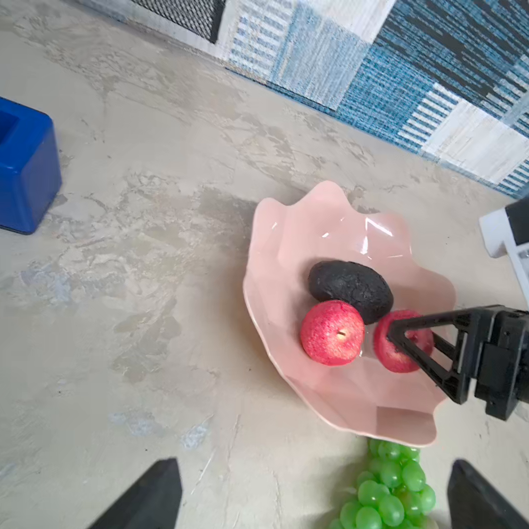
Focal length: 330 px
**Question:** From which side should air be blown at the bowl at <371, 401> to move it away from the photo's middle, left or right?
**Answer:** left

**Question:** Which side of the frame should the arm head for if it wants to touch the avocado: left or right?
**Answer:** right

